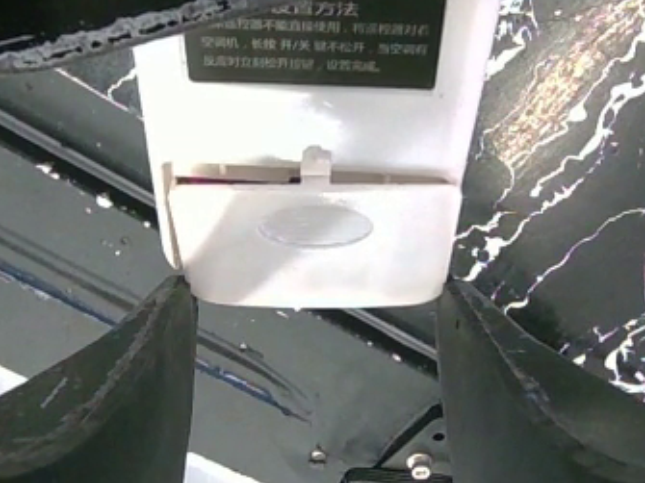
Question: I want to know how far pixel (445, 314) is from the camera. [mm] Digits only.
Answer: 136

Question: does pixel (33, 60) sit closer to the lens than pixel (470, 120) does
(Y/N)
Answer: Y

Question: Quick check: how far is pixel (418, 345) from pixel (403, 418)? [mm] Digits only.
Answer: 43

